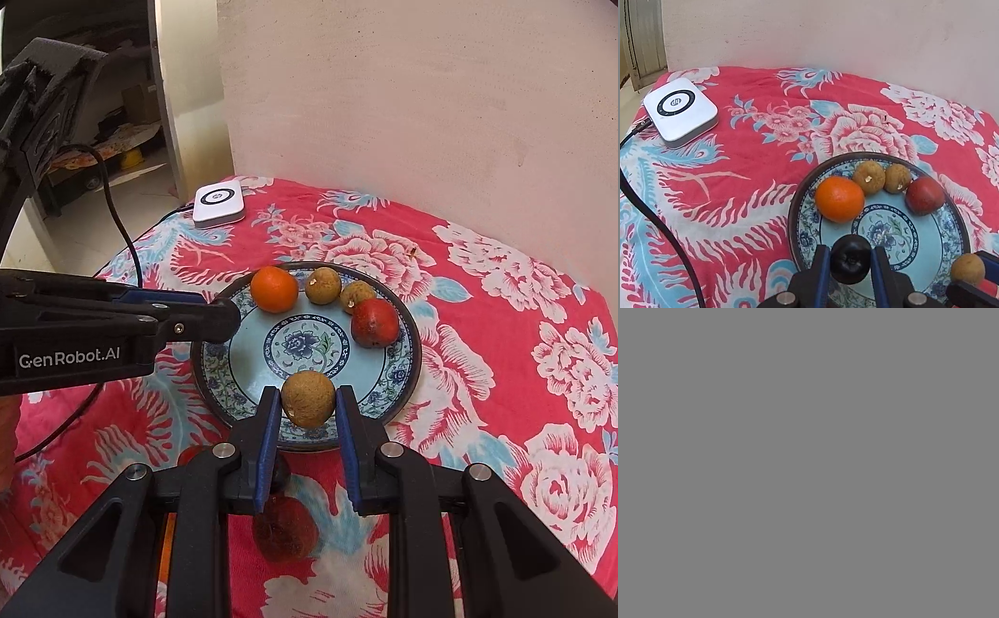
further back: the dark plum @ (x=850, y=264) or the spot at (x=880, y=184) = the spot at (x=880, y=184)
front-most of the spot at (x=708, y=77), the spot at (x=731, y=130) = the spot at (x=731, y=130)
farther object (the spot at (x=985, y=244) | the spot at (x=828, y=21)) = the spot at (x=828, y=21)
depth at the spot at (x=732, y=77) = 27.5 centimetres
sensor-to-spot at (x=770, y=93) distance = 26.5 centimetres
